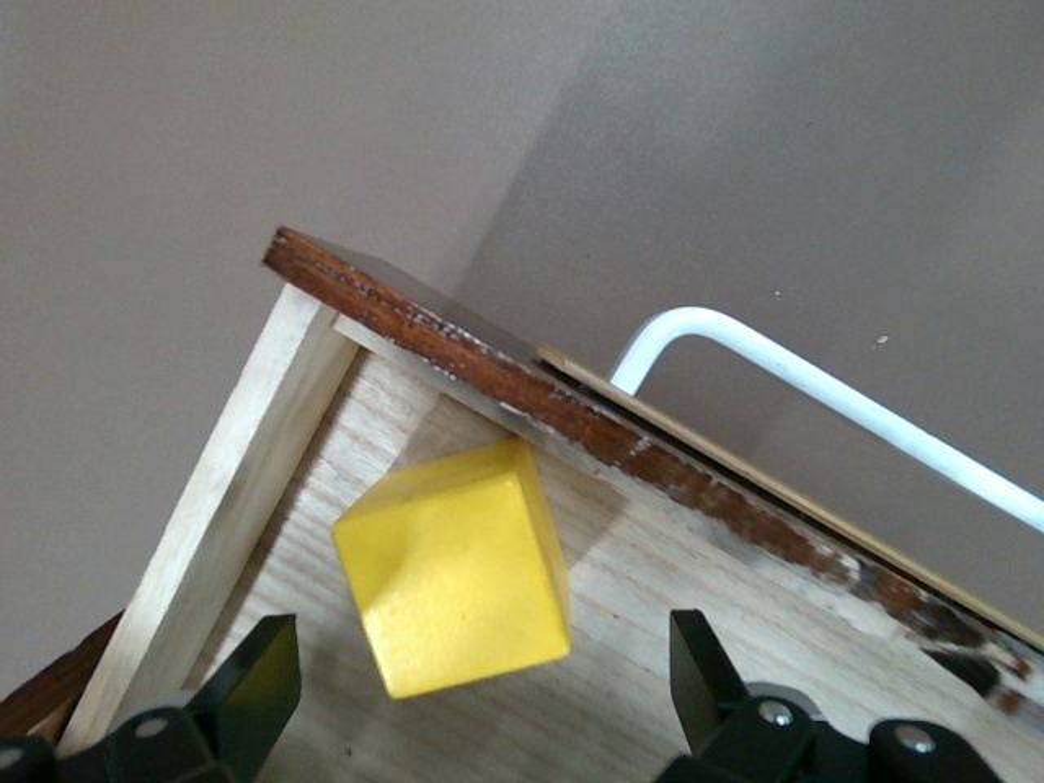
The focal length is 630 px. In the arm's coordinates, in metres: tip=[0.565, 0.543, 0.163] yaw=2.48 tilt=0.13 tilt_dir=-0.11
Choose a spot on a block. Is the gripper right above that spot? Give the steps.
Block: pixel (459, 568)
Spot straight below the gripper: (484, 623)
Error right in the picture ≈ -0.004 m
Error up in the picture ≈ 0.021 m
Picture right, in the arm's axes = (cos(yaw), sin(yaw)) = (cos(2.48), sin(2.48)) = (-0.789, 0.614)
Picture up, in the arm's axes = (-sin(yaw), cos(yaw)) = (-0.614, -0.789)
Move = error right × picture right + error up × picture up = -0.004 × (-0.789, 0.614) + 0.021 × (-0.614, -0.789) = (-0.010, -0.019) m
New position = tip + move = (0.565, 0.543) + (-0.010, -0.019) = (0.555, 0.524) m
Distance to move = √((-0.010)² + (-0.019)²) = 0.021 m
Lined up (within 0.02 m)? 0.021 ≥ 0.02, so no
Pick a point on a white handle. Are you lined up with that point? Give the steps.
White handle: pixel (831, 397)
Spot straight below the gripper: (484, 623)
Error right in the picture ≈ 0.088 m
Error up in the picture ≈ 0.057 m
Picture right, in the arm's axes = (cos(yaw), sin(yaw)) = (cos(2.48), sin(2.48)) = (-0.789, 0.614)
Picture up, in the arm's axes = (-sin(yaw), cos(yaw)) = (-0.614, -0.789)
Move = error right × picture right + error up × picture up = 0.088 × (-0.789, 0.614) + 0.057 × (-0.614, -0.789) = (-0.104, 0.009) m
New position = tip + move = (0.565, 0.543) + (-0.104, 0.009) = (0.461, 0.552) m
Distance to move = √((-0.104)² + 0.009²) = 0.104 m
Lined up (within 0.02 m)? 0.104 ≥ 0.02, so no
